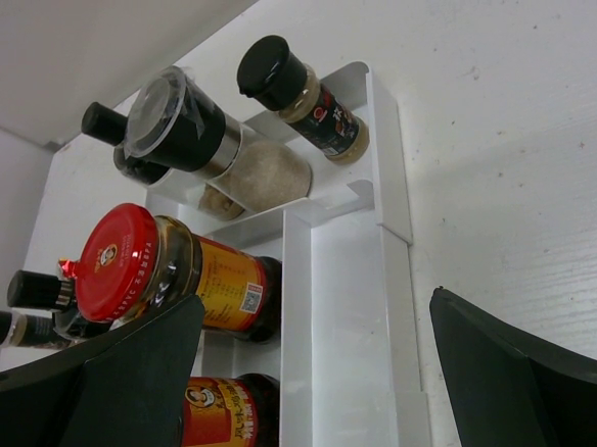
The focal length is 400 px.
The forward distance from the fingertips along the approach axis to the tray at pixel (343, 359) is 3.5 centimetres.
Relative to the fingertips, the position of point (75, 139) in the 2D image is higher.
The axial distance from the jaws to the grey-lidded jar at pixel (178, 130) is 13.2 centimetres.
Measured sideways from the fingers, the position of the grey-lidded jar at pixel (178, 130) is 8.6 centimetres to the left.
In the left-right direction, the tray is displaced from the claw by 1.5 centimetres to the right.
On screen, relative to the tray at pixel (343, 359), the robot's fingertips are higher.
